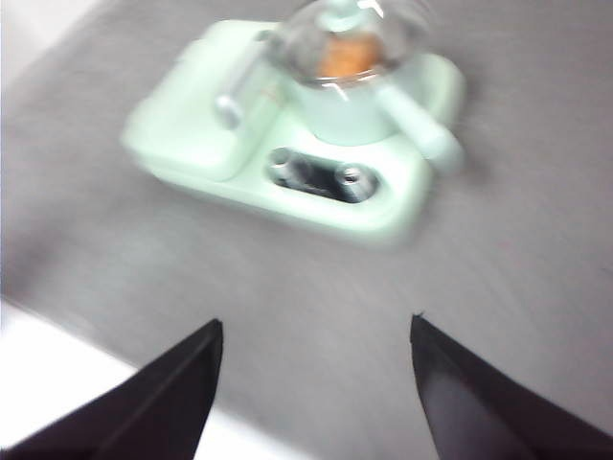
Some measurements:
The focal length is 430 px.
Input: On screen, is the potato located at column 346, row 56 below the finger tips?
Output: no
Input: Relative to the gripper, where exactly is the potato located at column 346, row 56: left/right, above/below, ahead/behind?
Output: 3.3 centimeters right, 7.6 centimeters up and 38.1 centimeters forward
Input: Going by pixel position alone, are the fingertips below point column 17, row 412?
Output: no
